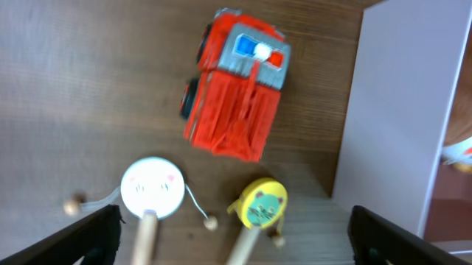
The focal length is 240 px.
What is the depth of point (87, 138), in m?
0.189
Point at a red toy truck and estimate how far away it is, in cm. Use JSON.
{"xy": [230, 99], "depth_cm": 14.1}
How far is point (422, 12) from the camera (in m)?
0.167
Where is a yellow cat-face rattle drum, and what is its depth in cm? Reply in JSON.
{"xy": [259, 206], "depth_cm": 21.2}
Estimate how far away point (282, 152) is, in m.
0.229
